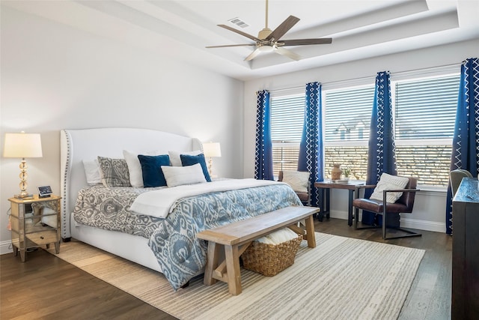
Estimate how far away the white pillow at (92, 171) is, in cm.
378.3
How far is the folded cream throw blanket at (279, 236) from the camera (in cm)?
283.9
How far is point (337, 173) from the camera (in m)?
5.113
